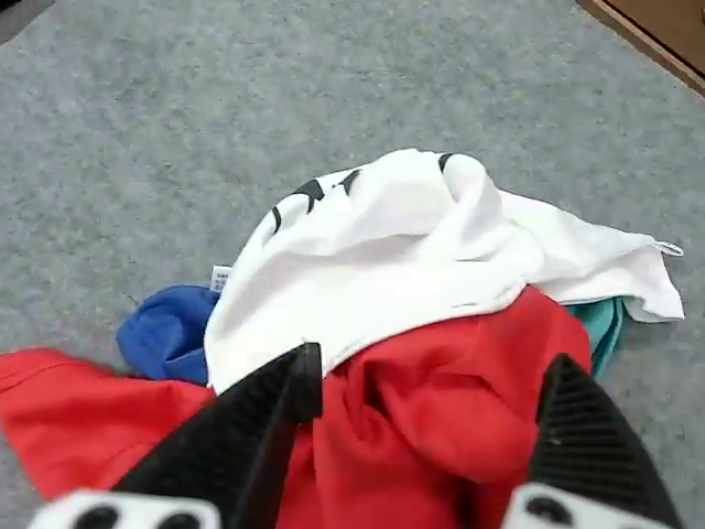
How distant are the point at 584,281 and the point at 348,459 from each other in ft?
0.471

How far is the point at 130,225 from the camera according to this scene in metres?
0.272

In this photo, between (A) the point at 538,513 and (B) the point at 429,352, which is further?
(B) the point at 429,352

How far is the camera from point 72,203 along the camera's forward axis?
0.273 metres

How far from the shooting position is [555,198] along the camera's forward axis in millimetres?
288

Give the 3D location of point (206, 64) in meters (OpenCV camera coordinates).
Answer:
(-0.079, -0.114, 0.294)

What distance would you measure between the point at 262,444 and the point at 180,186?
0.699 ft

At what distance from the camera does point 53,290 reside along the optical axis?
0.262 metres

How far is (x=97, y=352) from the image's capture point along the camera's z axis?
256mm

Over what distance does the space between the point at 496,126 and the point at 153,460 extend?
268 millimetres

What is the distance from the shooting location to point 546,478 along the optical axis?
0.082m

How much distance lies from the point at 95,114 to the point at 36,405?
0.518 ft

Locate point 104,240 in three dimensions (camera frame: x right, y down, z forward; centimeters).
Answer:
(-12.7, -1.0, 26.9)

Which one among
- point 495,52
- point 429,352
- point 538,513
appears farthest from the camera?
point 495,52

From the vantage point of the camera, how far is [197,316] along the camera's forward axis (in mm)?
247

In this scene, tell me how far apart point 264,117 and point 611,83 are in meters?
0.211

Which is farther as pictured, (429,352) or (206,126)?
(206,126)

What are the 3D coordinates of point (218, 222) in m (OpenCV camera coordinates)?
(-0.067, -0.020, 0.274)

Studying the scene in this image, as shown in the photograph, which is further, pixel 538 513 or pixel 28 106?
pixel 28 106

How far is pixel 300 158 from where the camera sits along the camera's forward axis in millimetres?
285

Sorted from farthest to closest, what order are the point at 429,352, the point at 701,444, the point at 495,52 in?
1. the point at 495,52
2. the point at 701,444
3. the point at 429,352

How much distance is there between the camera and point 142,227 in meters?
0.272

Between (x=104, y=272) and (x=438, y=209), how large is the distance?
182 millimetres
